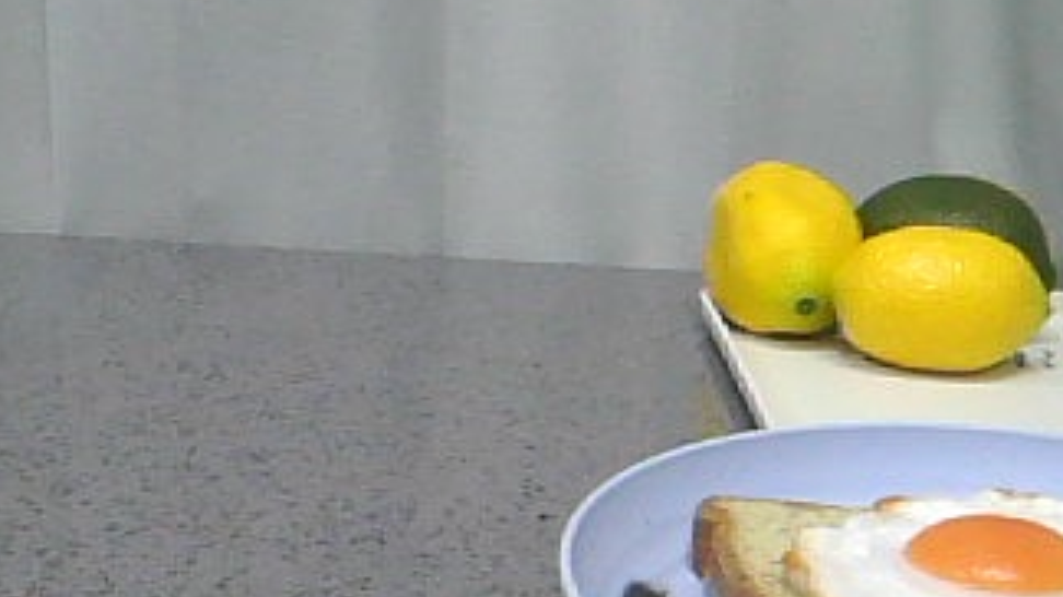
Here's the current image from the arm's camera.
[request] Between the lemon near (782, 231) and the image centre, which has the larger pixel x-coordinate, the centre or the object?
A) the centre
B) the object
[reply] B) the object
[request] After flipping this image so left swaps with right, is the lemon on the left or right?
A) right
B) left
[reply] B) left
